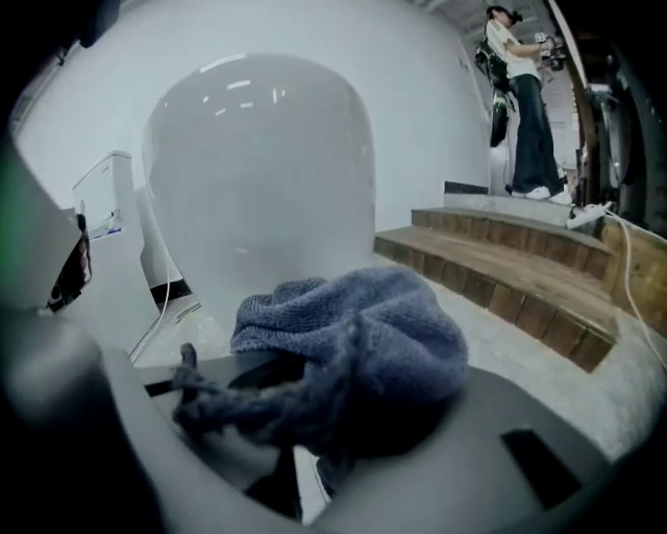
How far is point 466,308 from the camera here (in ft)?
1.26

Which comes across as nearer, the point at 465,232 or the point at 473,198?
the point at 465,232

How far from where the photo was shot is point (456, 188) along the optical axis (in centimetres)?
101.1

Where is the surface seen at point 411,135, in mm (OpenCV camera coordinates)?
(452, -808, 767)

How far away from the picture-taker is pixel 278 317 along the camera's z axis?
8.8 cm

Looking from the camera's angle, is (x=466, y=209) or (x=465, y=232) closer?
(x=465, y=232)

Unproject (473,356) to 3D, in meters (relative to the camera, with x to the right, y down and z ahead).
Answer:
(0.294, 0.201, 0.250)

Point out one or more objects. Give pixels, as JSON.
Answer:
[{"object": "person", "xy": [516, 94]}, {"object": "crumpled blue knitted cloth", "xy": [354, 335]}]

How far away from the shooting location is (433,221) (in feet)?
2.82

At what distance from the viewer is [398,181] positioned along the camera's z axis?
2.761 feet

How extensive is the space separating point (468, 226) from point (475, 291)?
1.455 ft

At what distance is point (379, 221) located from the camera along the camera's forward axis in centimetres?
87.6

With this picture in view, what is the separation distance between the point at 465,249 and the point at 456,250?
0.132ft

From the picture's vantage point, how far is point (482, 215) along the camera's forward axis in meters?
0.61

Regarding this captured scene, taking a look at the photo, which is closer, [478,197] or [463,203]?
[478,197]

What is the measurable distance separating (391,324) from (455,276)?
0.51 metres

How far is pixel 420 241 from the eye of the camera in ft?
2.15

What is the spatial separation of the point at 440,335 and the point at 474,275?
464mm
